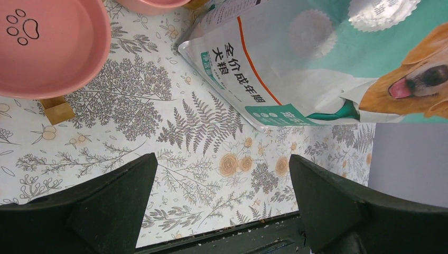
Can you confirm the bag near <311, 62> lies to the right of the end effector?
yes
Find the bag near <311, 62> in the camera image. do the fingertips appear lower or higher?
lower
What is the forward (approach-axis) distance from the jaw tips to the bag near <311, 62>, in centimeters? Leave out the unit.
9.4
